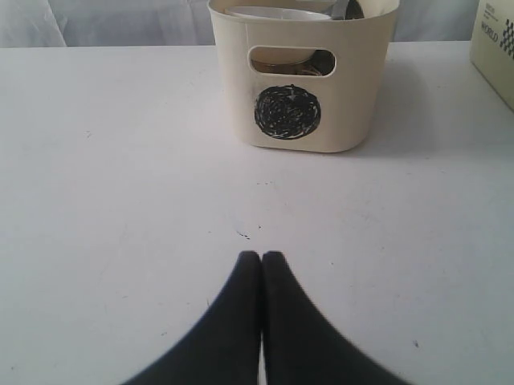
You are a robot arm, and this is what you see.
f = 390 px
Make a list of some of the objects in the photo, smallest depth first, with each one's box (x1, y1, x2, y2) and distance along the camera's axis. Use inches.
1. beige plastic bin: [209, 0, 399, 152]; 14.8 in
2. white plastic object: [225, 6, 331, 64]; 15.0 in
3. beige box: [471, 0, 514, 109]; 19.8 in

